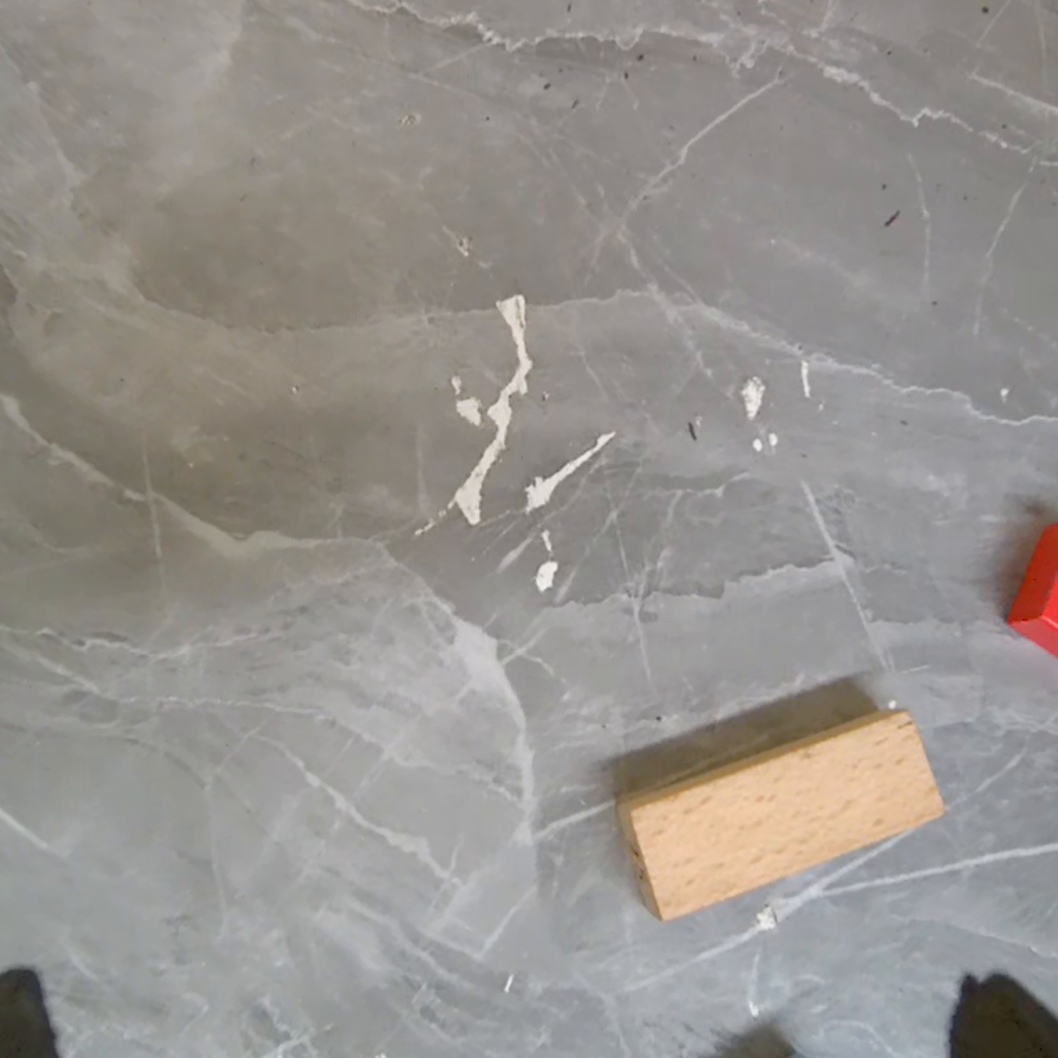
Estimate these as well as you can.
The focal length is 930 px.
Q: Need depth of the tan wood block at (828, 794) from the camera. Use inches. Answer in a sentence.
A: From the lens, the tan wood block at (828, 794) is about 8.6 inches away.
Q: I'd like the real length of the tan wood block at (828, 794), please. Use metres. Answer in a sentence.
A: Along its longest axis, the tan wood block at (828, 794) measures 0.074 metres.
